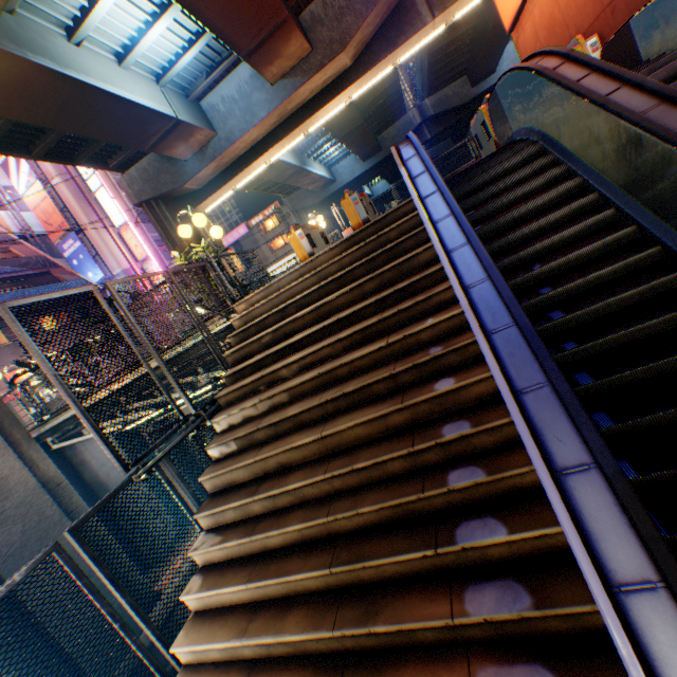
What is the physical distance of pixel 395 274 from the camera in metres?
4.86

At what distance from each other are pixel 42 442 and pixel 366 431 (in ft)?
40.9

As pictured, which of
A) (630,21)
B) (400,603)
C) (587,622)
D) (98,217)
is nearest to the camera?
(587,622)

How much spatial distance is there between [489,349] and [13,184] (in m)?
42.5

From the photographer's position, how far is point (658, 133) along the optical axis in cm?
283

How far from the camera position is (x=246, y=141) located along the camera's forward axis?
52.1 feet

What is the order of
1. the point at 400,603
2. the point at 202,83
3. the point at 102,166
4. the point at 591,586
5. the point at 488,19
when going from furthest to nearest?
the point at 488,19 > the point at 102,166 > the point at 202,83 > the point at 400,603 > the point at 591,586

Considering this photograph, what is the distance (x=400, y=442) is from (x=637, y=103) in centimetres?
395

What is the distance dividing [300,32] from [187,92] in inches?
215

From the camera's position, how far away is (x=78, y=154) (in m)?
14.8

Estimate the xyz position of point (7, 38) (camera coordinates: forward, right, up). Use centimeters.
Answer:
(800, -781, 709)

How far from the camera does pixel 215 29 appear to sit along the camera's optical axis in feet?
33.8

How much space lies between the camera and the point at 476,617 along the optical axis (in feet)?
7.67

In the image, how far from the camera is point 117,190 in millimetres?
32938

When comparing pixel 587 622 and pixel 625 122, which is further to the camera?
pixel 625 122

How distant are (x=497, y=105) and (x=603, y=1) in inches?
112

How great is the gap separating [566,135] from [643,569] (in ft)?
15.6

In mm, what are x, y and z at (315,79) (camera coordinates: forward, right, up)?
(14148, -951, 10810)

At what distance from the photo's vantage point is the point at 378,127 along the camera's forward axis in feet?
103

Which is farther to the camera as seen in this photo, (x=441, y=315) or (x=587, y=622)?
(x=441, y=315)

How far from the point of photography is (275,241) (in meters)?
52.6

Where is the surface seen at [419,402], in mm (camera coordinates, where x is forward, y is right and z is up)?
(3457, 826, -654)
